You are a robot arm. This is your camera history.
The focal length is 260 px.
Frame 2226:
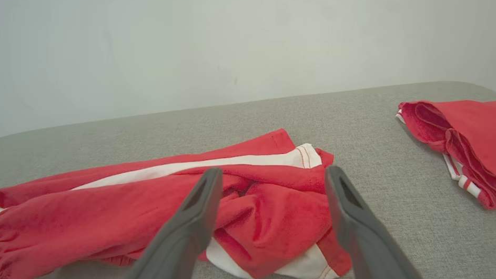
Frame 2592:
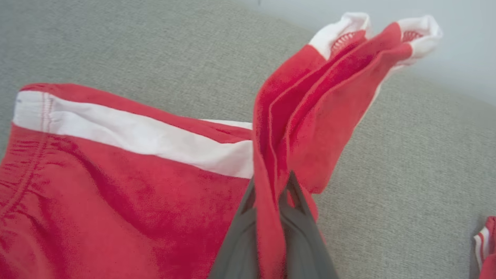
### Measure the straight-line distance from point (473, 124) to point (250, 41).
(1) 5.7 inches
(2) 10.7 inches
(2)

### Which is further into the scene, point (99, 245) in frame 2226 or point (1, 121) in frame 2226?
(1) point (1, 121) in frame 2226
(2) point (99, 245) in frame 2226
(1)

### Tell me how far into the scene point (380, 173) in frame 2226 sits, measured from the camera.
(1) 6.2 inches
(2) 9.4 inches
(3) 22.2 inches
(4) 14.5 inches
(2)

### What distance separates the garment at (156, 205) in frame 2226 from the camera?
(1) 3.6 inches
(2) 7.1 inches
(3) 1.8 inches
(2)

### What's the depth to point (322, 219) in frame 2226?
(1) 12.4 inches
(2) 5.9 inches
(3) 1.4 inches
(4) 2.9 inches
(2)

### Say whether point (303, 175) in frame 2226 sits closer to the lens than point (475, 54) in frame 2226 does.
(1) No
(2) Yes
(2)

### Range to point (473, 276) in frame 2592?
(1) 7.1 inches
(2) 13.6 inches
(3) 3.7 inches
(1)

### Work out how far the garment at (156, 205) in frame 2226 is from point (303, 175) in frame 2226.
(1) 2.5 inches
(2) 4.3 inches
(2)

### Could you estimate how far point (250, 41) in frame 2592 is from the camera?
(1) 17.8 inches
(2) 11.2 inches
(2)

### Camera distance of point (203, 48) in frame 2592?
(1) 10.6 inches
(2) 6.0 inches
(1)

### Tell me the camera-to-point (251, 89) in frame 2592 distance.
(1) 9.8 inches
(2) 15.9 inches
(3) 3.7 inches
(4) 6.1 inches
(1)

